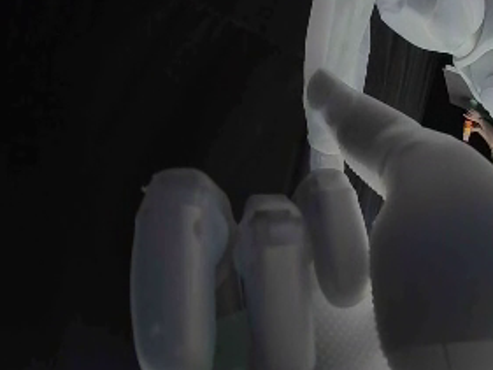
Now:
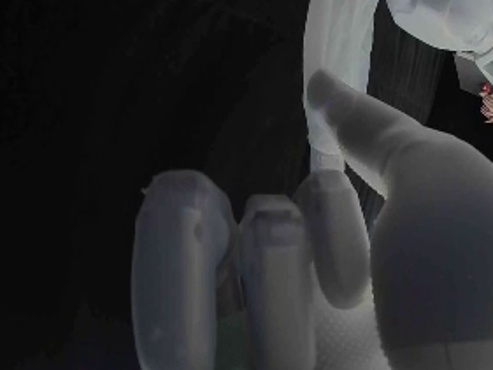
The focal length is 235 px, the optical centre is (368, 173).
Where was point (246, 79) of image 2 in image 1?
[241, 87]
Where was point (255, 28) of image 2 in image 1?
[250, 38]
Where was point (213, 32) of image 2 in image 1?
[210, 40]
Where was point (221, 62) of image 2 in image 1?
[217, 69]
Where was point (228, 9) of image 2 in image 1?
[225, 19]
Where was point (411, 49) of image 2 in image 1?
[401, 62]
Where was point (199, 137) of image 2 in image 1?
[193, 142]
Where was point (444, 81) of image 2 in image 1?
[435, 95]
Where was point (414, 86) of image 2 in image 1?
[405, 99]
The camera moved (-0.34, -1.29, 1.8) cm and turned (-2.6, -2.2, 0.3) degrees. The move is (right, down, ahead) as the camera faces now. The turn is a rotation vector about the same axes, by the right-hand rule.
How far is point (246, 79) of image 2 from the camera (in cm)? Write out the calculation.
Same point in image 1: (241, 87)
Lens distortion: too large to triangulate
Depth ≈ 55.2 cm
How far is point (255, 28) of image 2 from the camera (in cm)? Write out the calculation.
Same point in image 1: (250, 38)
Lens distortion: too large to triangulate
Depth ≈ 51.9 cm
